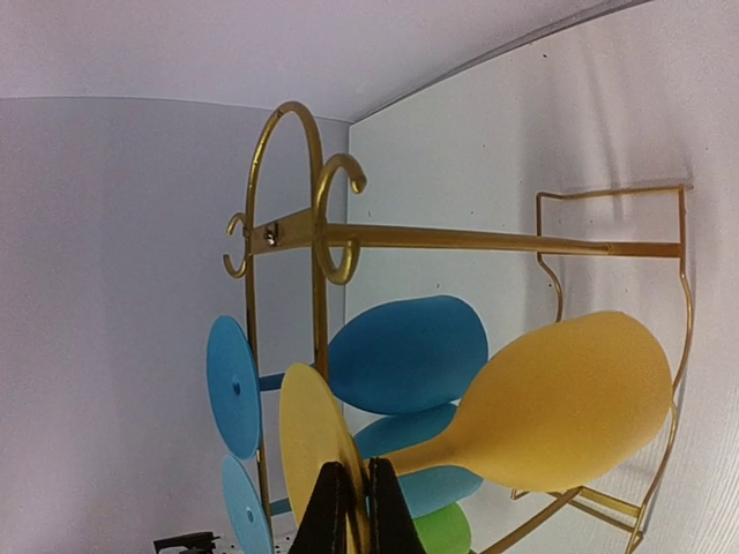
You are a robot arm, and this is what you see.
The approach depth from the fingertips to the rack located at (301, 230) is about 7 cm.
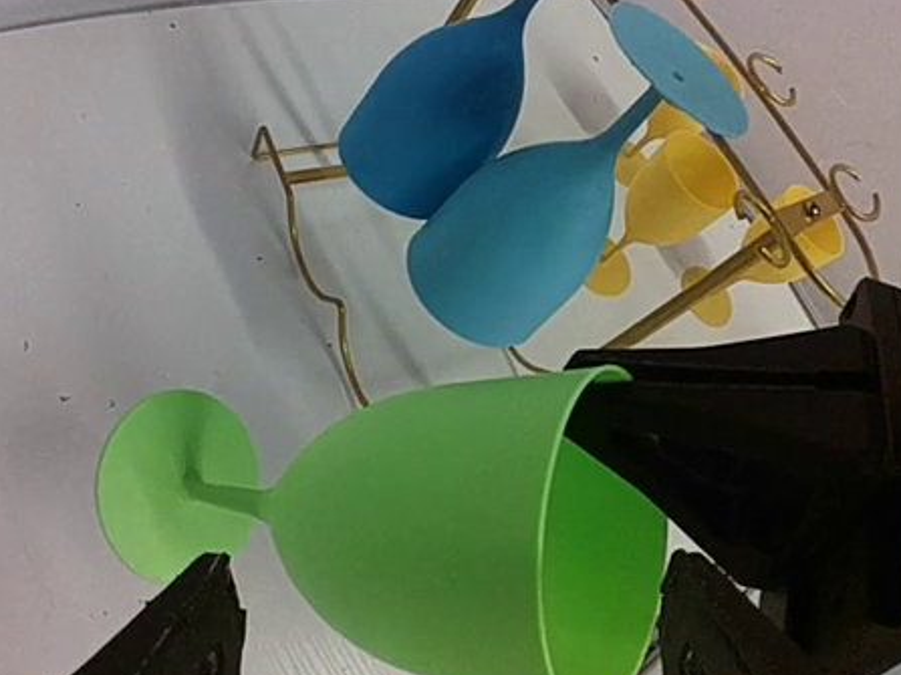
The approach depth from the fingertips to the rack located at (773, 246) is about 20 cm.
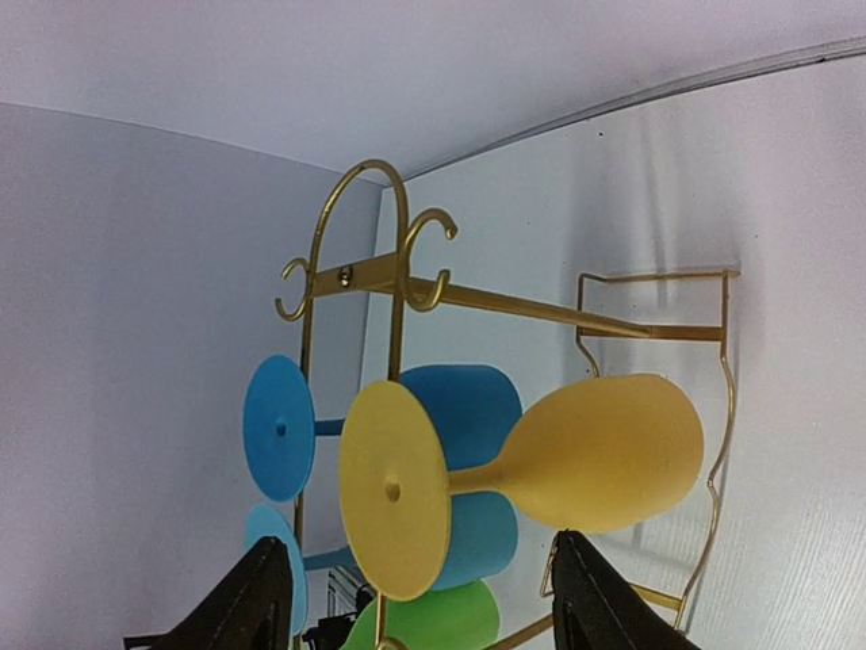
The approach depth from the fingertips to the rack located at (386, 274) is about 11 cm.
